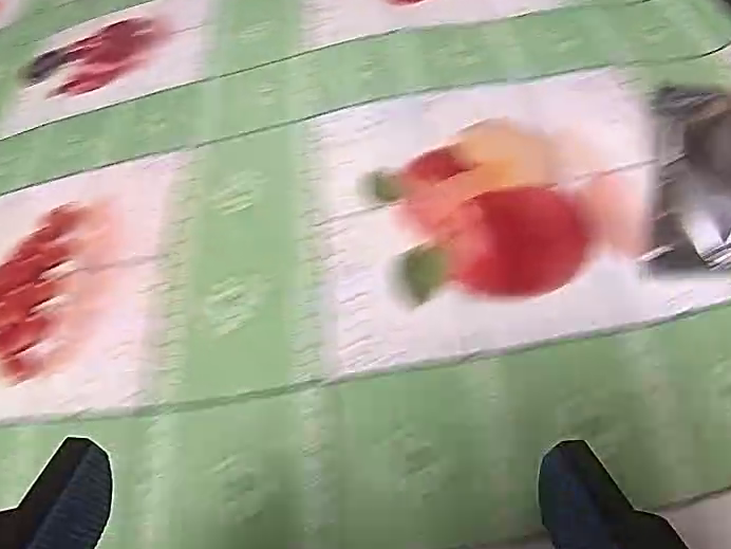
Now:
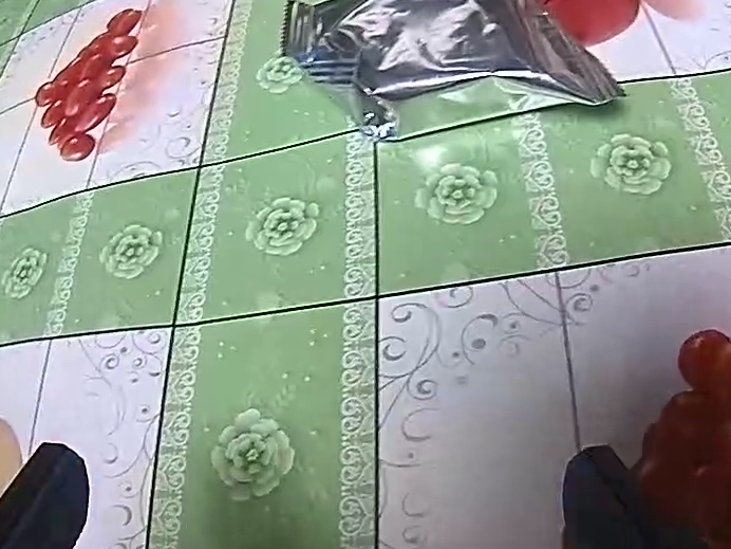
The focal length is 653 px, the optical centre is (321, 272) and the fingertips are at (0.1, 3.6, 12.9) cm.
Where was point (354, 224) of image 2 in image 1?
[310, 490]
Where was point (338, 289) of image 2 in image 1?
out of view
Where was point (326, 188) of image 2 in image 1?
[280, 448]
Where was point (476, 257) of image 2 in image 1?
[433, 528]
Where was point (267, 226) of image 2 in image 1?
[221, 486]
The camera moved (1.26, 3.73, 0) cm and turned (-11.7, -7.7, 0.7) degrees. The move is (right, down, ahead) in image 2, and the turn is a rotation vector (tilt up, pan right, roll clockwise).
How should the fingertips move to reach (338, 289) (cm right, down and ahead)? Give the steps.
Match in image 1: out of view, so can't triangulate
Estimated depth: about 17.1 cm
Right of the camera = (x - centre x) * depth / focal length = (338 - 321) * 17.1 / 653 = 0.4 cm
Down from the camera = (y - centre y) * depth / focal length = (289 - 272) * 17.1 / 653 = 0.4 cm
From the fingertips = (right, down, depth) - fingertips = (0.4, 0.4, 17.1) - (0.1, 3.6, 12.9) = (0.3, -3.2, 4.2) cm
Between the fingers? no
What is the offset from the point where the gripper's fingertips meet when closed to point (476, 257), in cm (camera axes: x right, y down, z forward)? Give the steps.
Match in image 1: (433, 528)
Lens distortion: too large to triangulate
Estimated depth: about 16.2 cm
Right of the camera = (x - centre x) * depth / focal length = (476 - 321) * 16.2 / 653 = 3.8 cm
Down from the camera = (y - centre y) * depth / focal length = (257 - 272) * 16.2 / 653 = -0.4 cm
From the fingertips = (right, down, depth) - fingertips = (3.8, -0.4, 16.2) - (0.1, 3.6, 12.9) = (3.7, -4.0, 3.3) cm
Between the fingers? no
